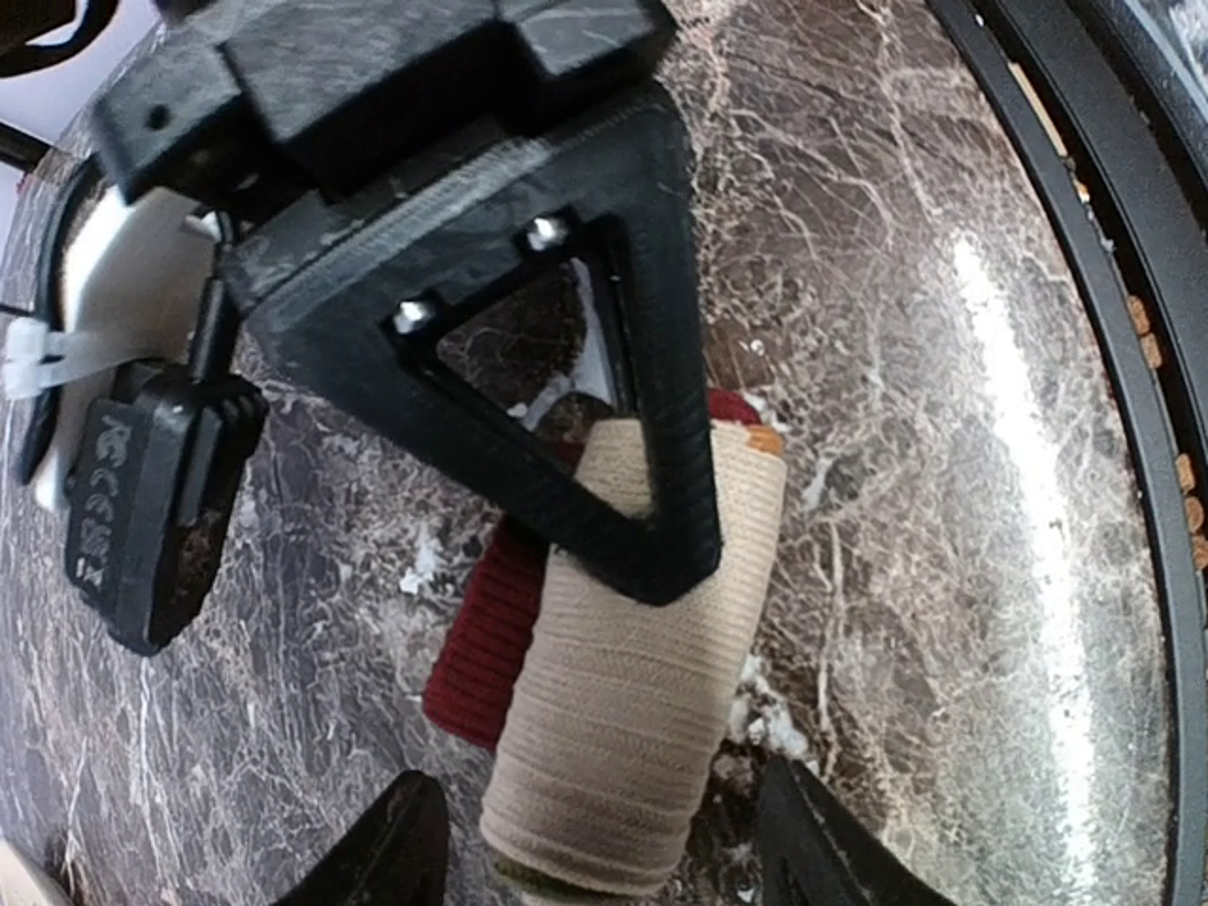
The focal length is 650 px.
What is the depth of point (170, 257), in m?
0.093
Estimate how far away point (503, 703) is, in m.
0.123
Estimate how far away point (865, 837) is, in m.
0.063
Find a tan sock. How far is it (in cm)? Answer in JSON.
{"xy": [614, 731], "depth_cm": 10.2}
